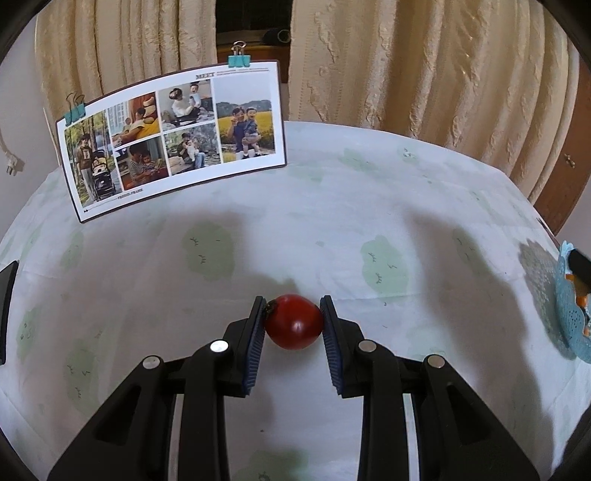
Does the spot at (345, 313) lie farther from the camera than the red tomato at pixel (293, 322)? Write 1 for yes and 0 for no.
1
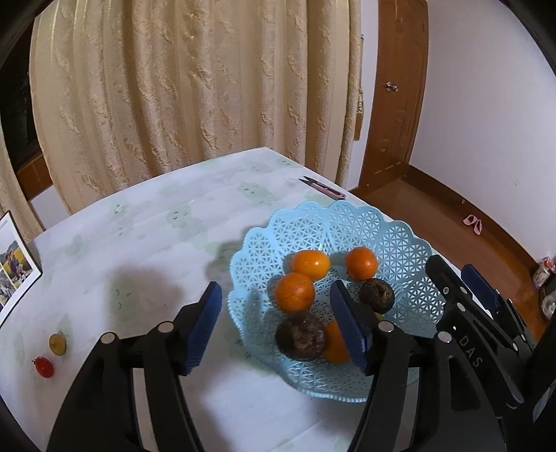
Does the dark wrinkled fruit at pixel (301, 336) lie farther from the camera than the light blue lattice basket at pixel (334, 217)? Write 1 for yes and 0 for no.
0
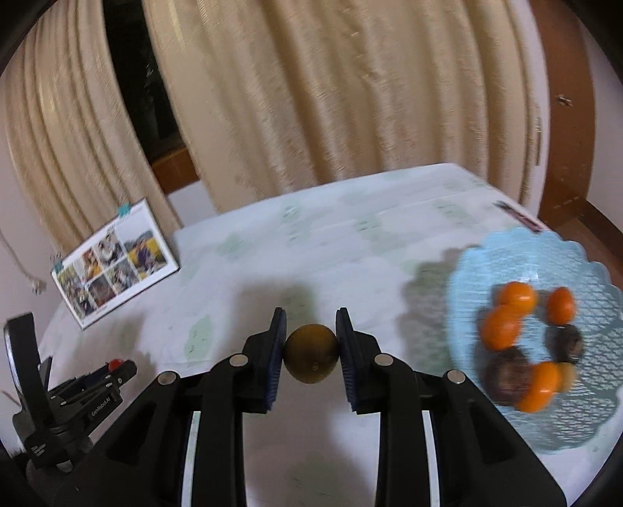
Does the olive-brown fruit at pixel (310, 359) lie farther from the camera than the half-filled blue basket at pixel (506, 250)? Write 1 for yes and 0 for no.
0
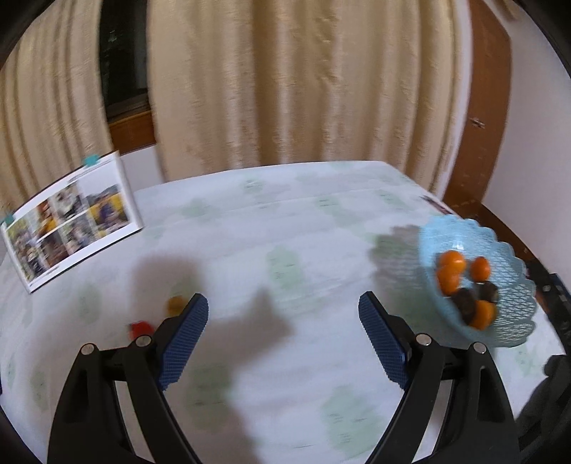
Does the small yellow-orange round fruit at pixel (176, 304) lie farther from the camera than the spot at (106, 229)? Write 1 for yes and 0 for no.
0
